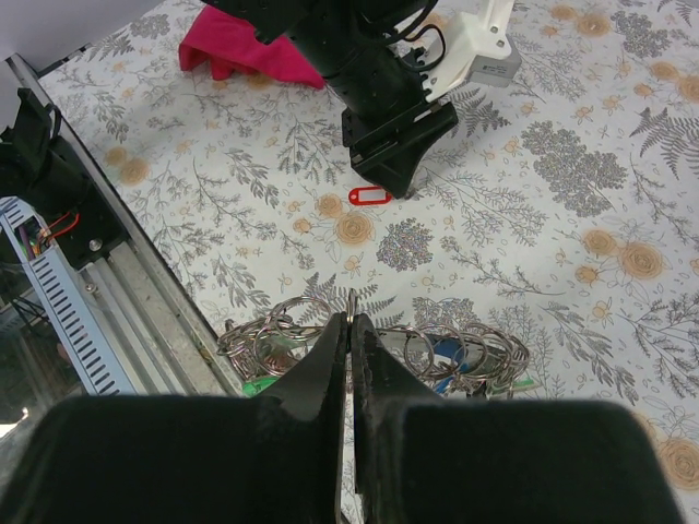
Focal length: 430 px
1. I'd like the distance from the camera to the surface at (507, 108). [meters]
About 0.503m.
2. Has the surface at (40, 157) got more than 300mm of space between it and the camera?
Yes
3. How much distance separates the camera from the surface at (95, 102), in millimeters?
Looks like 582mm.
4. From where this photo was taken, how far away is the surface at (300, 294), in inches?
I'd say 17.5in.
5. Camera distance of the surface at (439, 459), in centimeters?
Looks like 3.1cm.
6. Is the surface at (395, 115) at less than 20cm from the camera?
No
